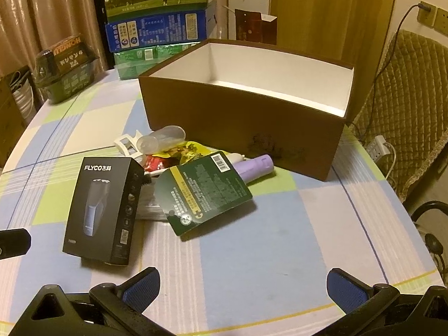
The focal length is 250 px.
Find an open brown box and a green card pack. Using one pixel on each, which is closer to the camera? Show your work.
Open brown box: pixel (241, 126), depth: about 36.0 cm
Green card pack: pixel (204, 193), depth: about 31.1 cm
Comparison: 31.1 < 36.0
Answer: green card pack
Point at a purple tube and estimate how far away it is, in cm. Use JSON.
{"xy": [256, 168], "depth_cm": 36.0}
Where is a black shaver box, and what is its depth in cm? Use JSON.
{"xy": [106, 212], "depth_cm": 24.8}
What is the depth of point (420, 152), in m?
0.667
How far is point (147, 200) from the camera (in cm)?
30.6
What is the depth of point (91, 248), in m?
0.237
